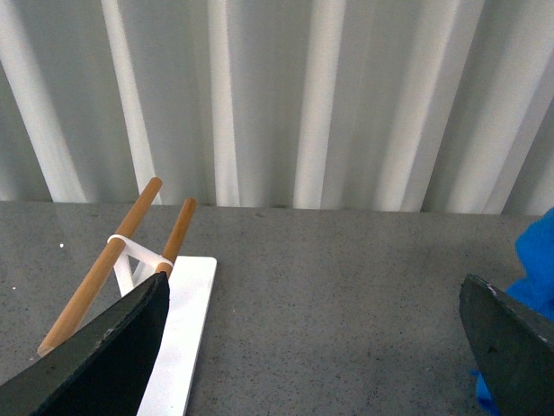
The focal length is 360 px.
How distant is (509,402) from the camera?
0.081 m

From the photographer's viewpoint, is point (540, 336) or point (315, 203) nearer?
point (540, 336)

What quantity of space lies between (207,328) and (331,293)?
0.554 feet

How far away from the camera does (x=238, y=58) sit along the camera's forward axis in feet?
1.687

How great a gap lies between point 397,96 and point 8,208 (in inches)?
27.26

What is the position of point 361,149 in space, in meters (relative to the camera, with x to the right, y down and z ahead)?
(0.150, -0.102, 0.632)

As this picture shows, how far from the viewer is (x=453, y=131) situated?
62.3cm

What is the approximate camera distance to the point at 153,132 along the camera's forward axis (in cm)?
57.7

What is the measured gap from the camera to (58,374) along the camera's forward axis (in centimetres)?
6.2

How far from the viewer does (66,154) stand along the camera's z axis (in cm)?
59.7

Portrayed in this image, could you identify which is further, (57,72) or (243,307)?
(57,72)

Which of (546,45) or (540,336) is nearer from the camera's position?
(540,336)

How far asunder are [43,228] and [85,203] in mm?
88

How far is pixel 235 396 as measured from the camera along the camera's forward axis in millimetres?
351

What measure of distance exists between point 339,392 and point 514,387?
318 mm

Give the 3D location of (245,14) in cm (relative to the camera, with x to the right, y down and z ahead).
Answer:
(-4.2, -26.2, 48.7)

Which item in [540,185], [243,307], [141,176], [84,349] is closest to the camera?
[84,349]

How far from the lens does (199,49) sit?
548 millimetres

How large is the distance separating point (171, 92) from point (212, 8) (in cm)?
14.4

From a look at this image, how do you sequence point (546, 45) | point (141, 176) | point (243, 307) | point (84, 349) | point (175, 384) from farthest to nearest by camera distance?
1. point (141, 176)
2. point (546, 45)
3. point (243, 307)
4. point (175, 384)
5. point (84, 349)

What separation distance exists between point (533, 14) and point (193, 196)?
607mm

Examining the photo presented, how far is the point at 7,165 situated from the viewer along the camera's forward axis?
2.087 feet

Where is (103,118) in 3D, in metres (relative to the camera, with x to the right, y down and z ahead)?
(-0.292, -0.151, 0.605)
